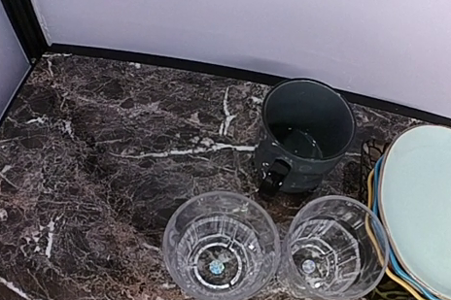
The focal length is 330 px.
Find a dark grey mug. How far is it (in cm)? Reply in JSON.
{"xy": [305, 133], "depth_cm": 37.4}
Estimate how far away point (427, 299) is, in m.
0.266
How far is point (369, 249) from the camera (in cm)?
25.8
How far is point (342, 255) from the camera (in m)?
0.291
